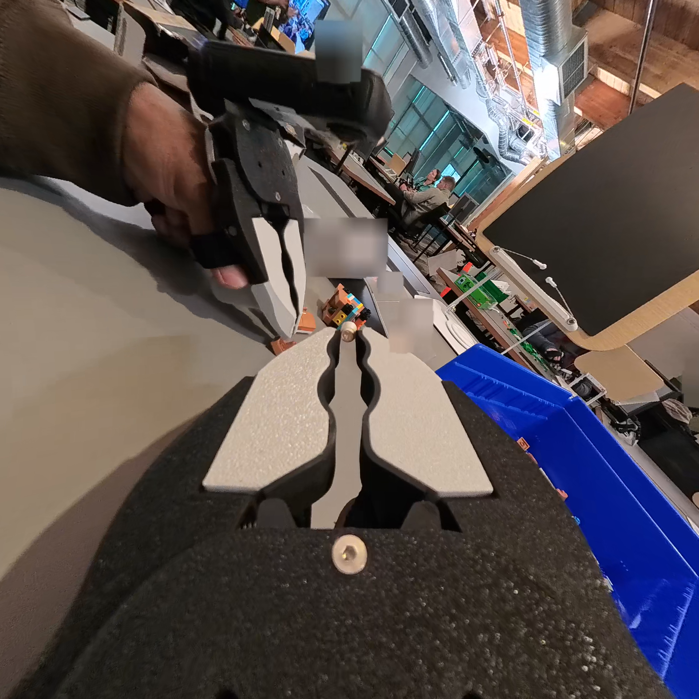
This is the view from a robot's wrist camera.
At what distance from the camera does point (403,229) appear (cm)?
Roughly 405.0 cm.

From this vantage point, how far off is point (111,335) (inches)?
About 6.6 in.

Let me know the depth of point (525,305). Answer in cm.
Roughly 350.9 cm from the viewpoint.

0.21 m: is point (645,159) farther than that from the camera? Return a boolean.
True

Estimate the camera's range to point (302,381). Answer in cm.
That's 9.4 cm.

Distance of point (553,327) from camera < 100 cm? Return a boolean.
False

